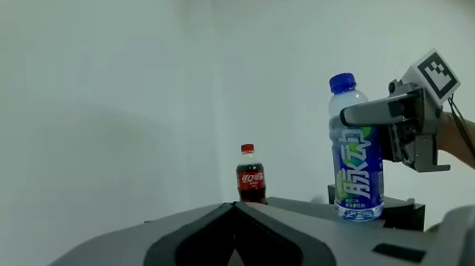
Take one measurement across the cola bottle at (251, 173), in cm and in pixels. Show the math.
Physical span ≈ 5.9 cm
Edge pixels: (236, 173), (264, 173)
Span in pixels = 264 - 236 = 28 px
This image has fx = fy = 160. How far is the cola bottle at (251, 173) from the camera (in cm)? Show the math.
Distance from the camera = focal length · physical span / span in pixels = 160 · 5.9 / 28 = 33.7 cm
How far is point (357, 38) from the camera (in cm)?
62.0
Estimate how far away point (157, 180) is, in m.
0.456
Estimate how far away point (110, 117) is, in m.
0.330
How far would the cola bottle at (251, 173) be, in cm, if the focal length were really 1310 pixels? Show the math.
Distance from the camera = focal length · physical span / span in pixels = 1310 · 5.9 / 28 = 276.0 cm
